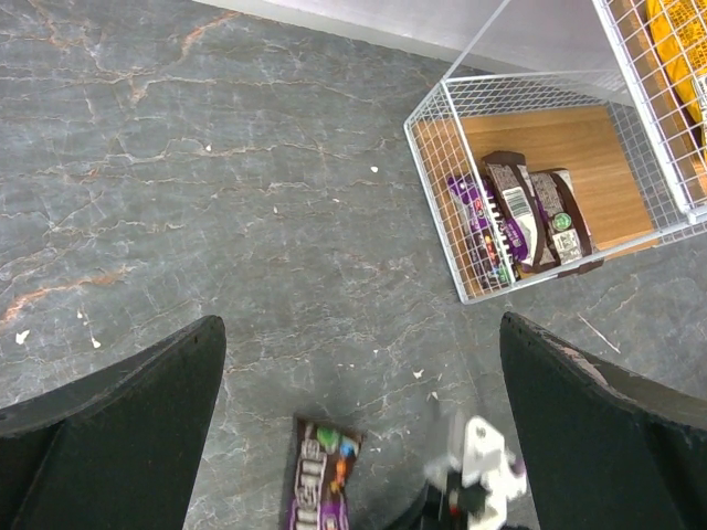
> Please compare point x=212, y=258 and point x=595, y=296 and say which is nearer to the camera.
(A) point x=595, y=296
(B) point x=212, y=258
(B) point x=212, y=258
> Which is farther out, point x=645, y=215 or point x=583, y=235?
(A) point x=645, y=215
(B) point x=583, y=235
(A) point x=645, y=215
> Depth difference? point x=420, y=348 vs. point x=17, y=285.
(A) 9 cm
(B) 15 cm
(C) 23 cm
(A) 9 cm
